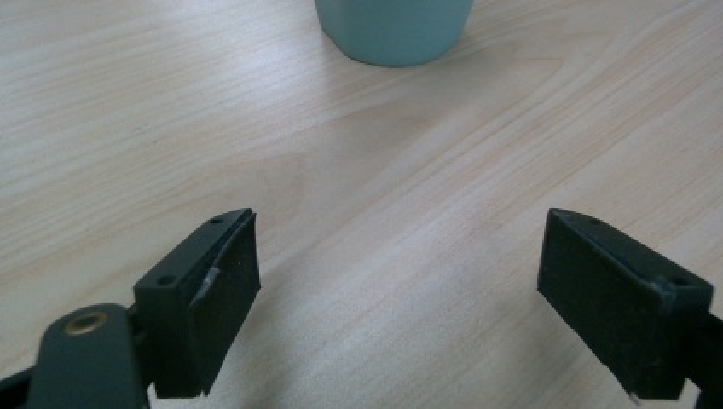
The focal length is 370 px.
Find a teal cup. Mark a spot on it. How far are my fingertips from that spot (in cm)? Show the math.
Where the fingertips would meet: pixel (393, 229), depth ≈ 11.4 cm
Teal cup: pixel (393, 33), depth ≈ 15.3 cm
Forward = object depth - fingertip depth = 15.3 - 11.4 = 3.9 cm
Right of the fingertips ≈ 0.3 cm
Down from the fingertips ≈ -7.9 cm
Total distance = sqrt(forward^2 + right^2 + down^2) = sqrt(3.9^2 + 0.3^2 + (-7.9)^2) = 8.8 cm
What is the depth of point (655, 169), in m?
0.142
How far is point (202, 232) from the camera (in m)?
0.081
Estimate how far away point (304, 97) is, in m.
0.158
